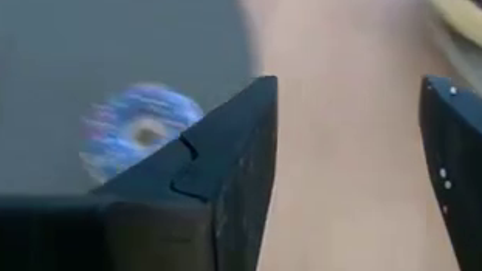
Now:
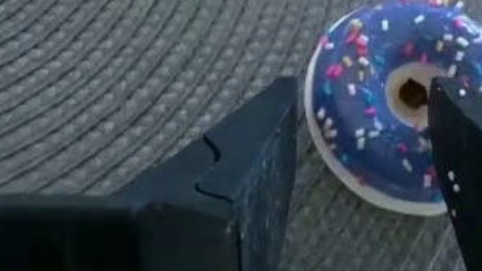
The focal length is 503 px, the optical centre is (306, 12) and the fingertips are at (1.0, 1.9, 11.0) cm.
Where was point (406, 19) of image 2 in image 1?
[131, 101]
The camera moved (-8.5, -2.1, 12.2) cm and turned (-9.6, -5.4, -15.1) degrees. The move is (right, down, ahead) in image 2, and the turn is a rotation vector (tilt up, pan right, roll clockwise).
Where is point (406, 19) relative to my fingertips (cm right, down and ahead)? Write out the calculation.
Match in image 1: (131, 101)
Lens distortion: small
With the camera's turn undone = (131, 101) rotated by (9.6, 5.4, 15.1) degrees = (178, -25)
Shift in x = 178 - 406 = -228 px
Pixels from centre = 178 - 306 = -128 px
Depth = (focal length * move right - pixels from centre * move ahead) / shift = (503 * (-8.5) - (-128) * 12.2) / (-228) = (-4275.5 - (-1561.6)) / (-228) = -2713.9 / (-228) = 11.9 cm
Right of the camera = (x - centre x) * depth / focal length = (406 - 306) * 11.9 / 503 = 2.4 cm
Down from the camera = (y - centre y) * depth / focal length = (19 - 12) * 11.9 / 503 = 0.2 cm
From the fingertips = (right, down, depth) - fingertips = (2.4, 0.2, 11.9) - (1.0, 1.9, 11.0) = (1.4, -1.7, 0.9) cm
Would the fingertips close on that exact spot? maybe
